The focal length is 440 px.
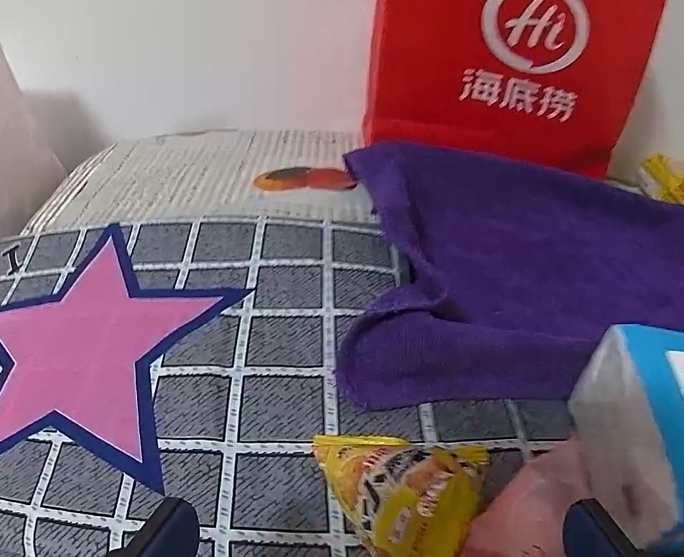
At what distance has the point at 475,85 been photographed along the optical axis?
1.042 ft

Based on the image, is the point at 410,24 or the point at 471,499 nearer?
the point at 471,499

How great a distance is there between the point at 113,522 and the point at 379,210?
0.198 meters

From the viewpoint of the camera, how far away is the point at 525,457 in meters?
0.166

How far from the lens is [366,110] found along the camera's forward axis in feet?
1.263

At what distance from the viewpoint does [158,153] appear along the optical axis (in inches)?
15.63

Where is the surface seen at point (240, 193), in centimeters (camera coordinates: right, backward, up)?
(-7.8, -33.2, 6.7)

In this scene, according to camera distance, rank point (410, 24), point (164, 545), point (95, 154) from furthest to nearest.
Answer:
point (95, 154), point (410, 24), point (164, 545)

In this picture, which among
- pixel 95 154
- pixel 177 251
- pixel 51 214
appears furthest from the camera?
pixel 95 154

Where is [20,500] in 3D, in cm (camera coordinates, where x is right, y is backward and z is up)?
(-14.2, -13.4, -8.3)

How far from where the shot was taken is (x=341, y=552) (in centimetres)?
13.4

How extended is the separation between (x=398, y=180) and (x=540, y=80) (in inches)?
6.13

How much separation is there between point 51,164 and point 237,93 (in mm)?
207

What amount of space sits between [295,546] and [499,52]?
0.345 metres

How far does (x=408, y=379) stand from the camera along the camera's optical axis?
0.182 m

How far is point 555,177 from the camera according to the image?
33.1 cm

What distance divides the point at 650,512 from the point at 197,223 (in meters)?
0.289

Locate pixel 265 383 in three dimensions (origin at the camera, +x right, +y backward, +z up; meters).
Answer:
(-0.035, -0.192, -0.046)

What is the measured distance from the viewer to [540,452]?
0.553 feet

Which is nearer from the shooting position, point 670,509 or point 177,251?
point 670,509

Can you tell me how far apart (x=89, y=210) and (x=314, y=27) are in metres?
0.262

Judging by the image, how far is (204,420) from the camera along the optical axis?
17.6 centimetres

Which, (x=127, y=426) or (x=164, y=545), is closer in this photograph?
(x=164, y=545)
